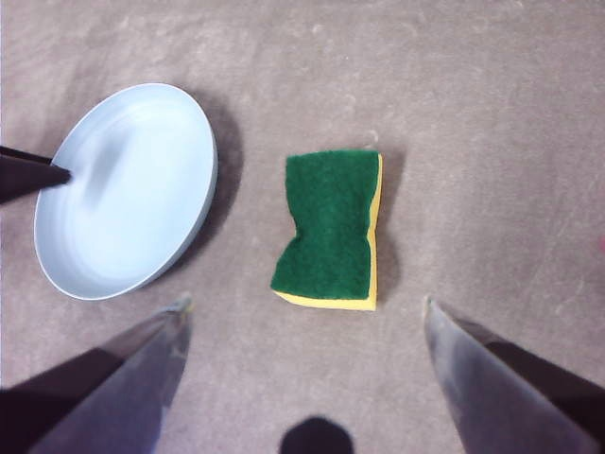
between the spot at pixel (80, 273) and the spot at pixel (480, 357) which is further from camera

spot at pixel (80, 273)

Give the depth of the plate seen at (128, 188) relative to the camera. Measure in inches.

15.8

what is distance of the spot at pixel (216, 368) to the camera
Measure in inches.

12.4

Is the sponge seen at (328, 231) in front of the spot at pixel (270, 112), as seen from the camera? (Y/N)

Y

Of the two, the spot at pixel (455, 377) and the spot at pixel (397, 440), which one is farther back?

spot at pixel (397, 440)

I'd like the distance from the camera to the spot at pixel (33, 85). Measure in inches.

20.8

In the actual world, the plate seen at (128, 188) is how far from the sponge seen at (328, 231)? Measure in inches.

8.9

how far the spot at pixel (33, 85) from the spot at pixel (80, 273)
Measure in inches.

11.5

